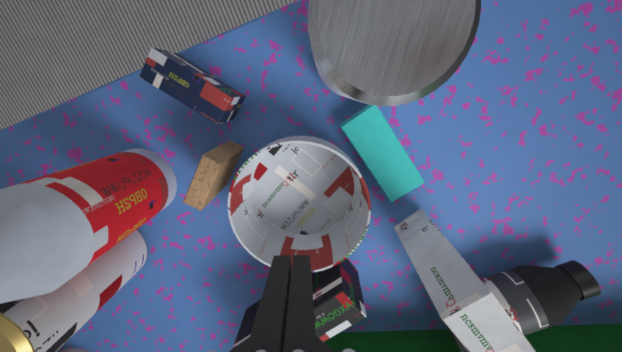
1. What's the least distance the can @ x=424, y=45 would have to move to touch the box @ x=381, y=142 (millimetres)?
5
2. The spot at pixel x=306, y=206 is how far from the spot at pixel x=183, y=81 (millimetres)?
140
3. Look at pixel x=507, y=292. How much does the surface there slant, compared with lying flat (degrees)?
65
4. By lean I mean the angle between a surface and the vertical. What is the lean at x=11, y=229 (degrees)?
28
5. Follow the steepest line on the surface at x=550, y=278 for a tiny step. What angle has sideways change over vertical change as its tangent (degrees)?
20
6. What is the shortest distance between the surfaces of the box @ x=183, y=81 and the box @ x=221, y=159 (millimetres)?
18
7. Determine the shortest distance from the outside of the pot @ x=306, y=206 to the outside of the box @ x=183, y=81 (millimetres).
32
